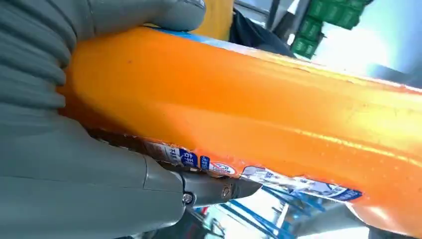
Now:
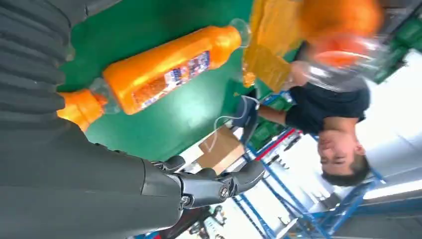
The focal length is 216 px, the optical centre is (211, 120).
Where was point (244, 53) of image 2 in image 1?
hidden
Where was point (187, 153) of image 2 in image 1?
hidden
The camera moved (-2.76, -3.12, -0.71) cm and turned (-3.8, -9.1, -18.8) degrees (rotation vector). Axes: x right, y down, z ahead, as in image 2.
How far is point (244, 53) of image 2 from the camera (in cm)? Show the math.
In image 1: hidden, so can't triangulate
Estimated depth ≈ 63.6 cm
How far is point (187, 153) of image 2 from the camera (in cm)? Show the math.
In image 1: hidden, so can't triangulate
Estimated depth ≈ 94.5 cm
